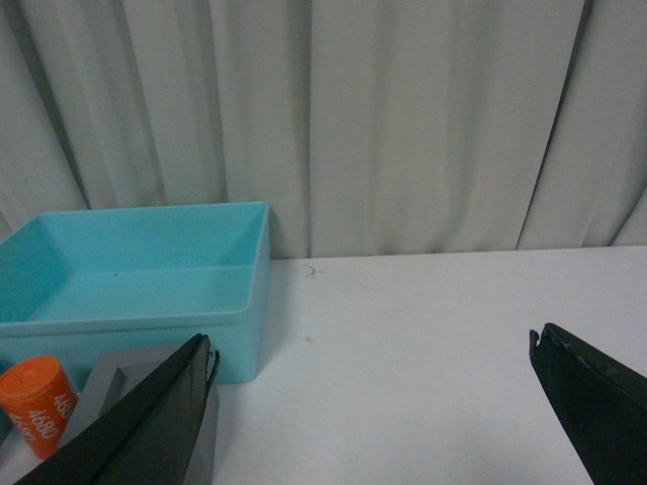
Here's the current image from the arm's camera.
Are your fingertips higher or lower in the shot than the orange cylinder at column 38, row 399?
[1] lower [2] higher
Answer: [2] higher
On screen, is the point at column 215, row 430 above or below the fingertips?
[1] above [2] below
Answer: [2] below
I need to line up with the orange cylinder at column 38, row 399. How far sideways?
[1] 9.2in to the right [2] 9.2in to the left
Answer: [2] 9.2in to the left
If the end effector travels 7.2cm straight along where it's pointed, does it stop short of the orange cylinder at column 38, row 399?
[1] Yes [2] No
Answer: [1] Yes
